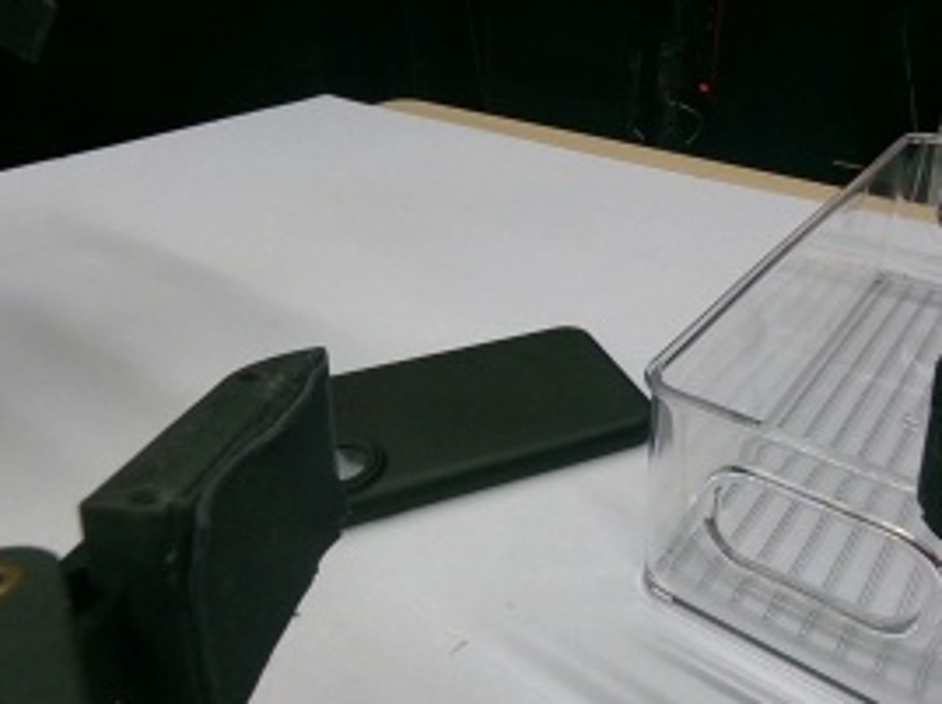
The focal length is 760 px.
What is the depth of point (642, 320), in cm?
35.7
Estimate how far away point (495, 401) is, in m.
0.28
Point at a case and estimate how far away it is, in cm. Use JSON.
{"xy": [481, 415], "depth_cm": 27.7}
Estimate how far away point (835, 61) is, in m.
1.81
